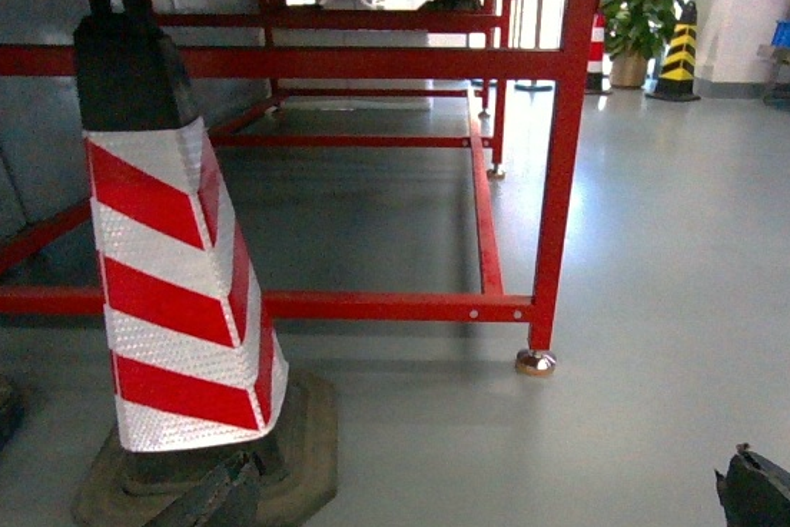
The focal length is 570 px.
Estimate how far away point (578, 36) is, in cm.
80.5
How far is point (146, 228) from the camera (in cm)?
66.3
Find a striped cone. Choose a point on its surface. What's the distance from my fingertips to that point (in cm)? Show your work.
Where the fingertips would meet: at (486, 468), depth: about 10.1 cm
Striped cone: at (199, 368), depth: about 74.2 cm
Forward = object depth - fingertip depth = 74.2 - 10.1 = 64.1 cm
Right of the fingertips: about -31.5 cm
Down from the fingertips: about 1.6 cm
Straight-line distance = sqrt(forward^2 + right^2 + down^2) = sqrt(64.1^2 + (-31.5)^2 + 1.6^2) = 71.4 cm
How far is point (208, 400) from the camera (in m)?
0.759
